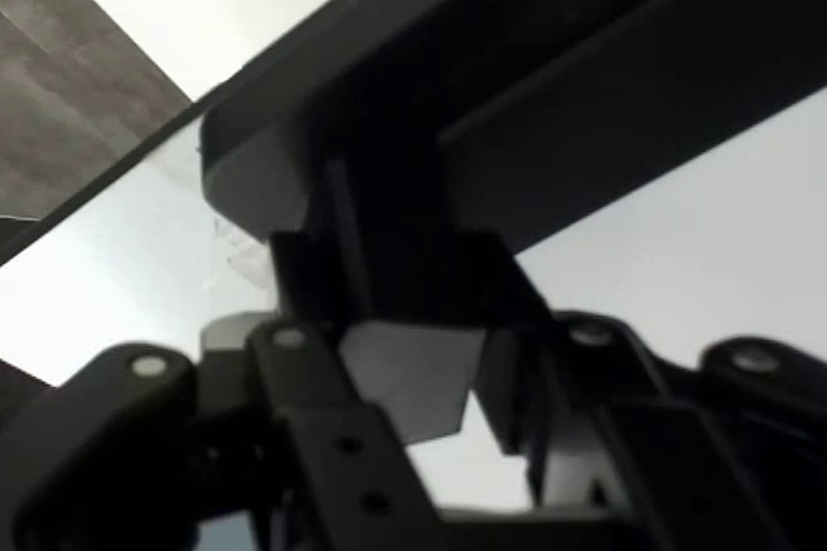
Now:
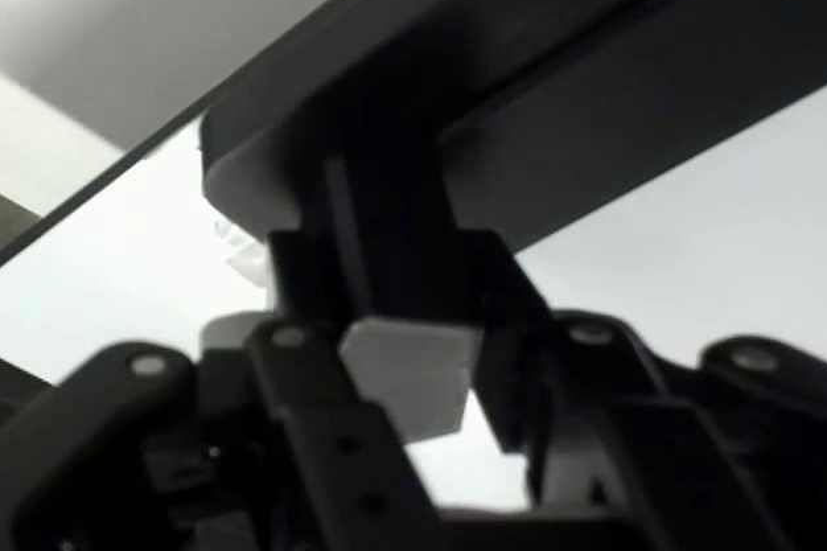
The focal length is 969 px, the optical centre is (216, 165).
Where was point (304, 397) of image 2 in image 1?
on the gripper
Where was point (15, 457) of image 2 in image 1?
on the gripper
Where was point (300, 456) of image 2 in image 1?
on the gripper
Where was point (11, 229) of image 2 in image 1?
out of view
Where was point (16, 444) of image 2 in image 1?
on the gripper
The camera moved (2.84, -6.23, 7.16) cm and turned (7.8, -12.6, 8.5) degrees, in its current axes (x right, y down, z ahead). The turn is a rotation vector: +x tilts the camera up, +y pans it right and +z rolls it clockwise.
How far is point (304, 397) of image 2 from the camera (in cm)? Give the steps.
In image 1: it moves with the camera, so can't triangulate
Estimated depth ≈ 10.9 cm
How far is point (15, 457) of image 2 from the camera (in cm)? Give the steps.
In image 1: it moves with the camera, so can't triangulate
Estimated depth ≈ 10.3 cm
